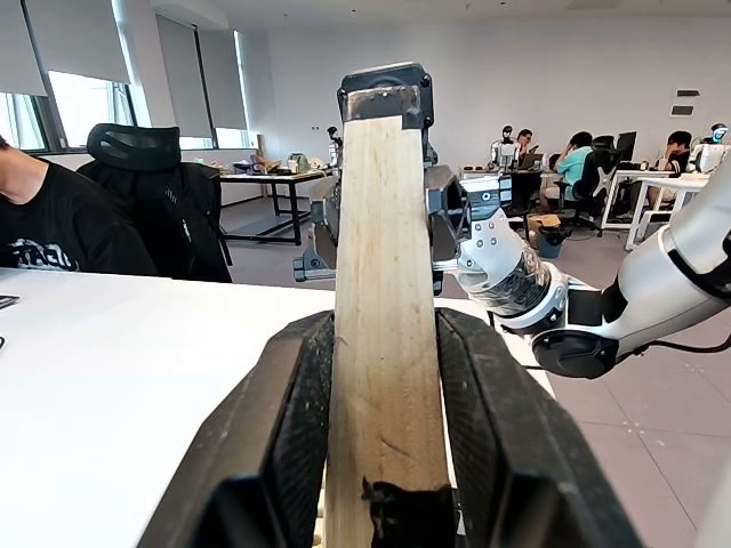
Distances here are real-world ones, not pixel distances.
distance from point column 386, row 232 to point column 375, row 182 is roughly 2 cm
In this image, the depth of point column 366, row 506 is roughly 8 cm.
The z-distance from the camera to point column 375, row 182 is 12 cm.
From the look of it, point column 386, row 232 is 11 cm from the camera.
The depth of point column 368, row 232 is 11 cm.
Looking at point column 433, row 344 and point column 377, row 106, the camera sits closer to point column 433, row 344.
